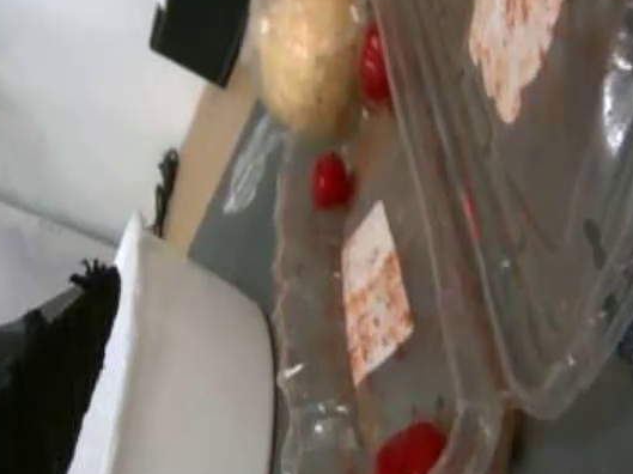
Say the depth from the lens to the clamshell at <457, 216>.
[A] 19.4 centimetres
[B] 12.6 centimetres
A
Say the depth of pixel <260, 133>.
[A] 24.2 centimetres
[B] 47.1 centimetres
B
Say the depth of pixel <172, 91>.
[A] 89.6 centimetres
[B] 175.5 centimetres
A
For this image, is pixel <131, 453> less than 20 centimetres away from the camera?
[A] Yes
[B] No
B
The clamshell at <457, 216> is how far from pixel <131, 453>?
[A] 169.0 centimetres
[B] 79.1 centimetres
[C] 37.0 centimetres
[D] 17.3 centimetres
D
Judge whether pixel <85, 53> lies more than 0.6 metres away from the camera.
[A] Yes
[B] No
A
